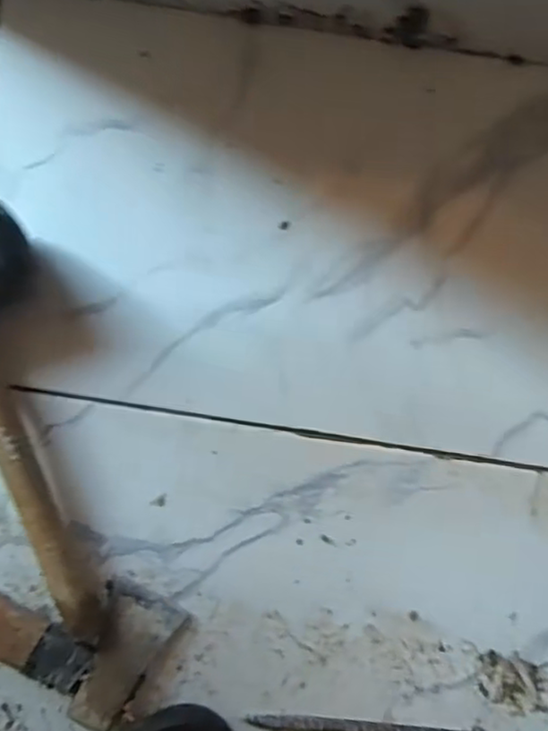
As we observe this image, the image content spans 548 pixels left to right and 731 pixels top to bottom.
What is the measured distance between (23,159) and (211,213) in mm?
135

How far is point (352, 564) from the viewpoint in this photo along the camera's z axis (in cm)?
49.8

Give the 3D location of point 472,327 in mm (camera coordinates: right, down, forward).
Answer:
(147, -28, 493)

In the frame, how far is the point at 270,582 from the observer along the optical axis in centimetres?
49.7

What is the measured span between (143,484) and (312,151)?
10.66 inches

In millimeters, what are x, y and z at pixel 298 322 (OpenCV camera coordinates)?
(19, -31, 496)

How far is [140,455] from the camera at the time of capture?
0.495 m

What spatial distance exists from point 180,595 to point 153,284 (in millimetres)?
227

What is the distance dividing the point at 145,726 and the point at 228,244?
34.9 centimetres

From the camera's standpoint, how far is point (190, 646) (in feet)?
1.634

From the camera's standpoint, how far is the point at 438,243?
49.4 cm

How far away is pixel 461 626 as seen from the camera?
49.6cm

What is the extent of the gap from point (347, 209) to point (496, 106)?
0.432ft

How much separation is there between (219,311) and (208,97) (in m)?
0.151

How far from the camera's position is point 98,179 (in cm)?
50.1

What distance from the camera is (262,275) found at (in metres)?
0.496

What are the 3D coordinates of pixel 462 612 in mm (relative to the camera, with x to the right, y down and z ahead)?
(144, 188, 496)

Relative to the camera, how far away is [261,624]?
1.626 feet
